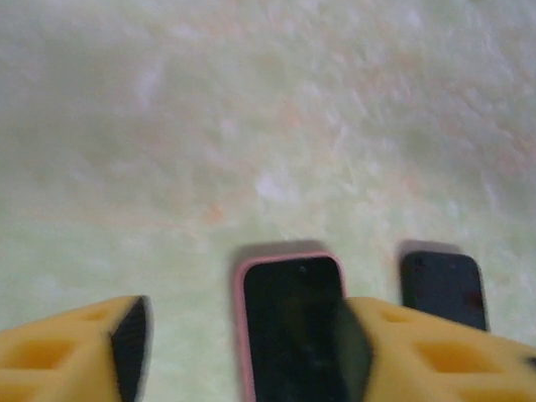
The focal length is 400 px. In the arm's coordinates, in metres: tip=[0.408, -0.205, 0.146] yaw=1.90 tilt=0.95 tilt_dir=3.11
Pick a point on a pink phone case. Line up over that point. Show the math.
Pink phone case: at (318, 253)
Where the gripper would land: (134, 303)
Offset right in the picture ≈ 0.110 m
Offset up in the picture ≈ 0.032 m
Picture right, in the arm's axes = (cos(yaw), sin(yaw)) = (cos(1.90), sin(1.90)) = (-0.323, 0.946)
Picture up, in the arm's axes = (-sin(yaw), cos(yaw)) = (-0.946, -0.323)
Move = offset right × picture right + offset up × picture up = 0.110 × (-0.323, 0.946) + 0.032 × (-0.946, -0.323) = (-0.066, 0.094) m
Target = tip + move = (0.408, -0.205) + (-0.066, 0.094) = (0.342, -0.111) m
Length of the move = √((-0.066)² + 0.094²) = 0.115 m
Lined up to begin with (within 0.02 m)? 0.115 ≥ 0.02, so no
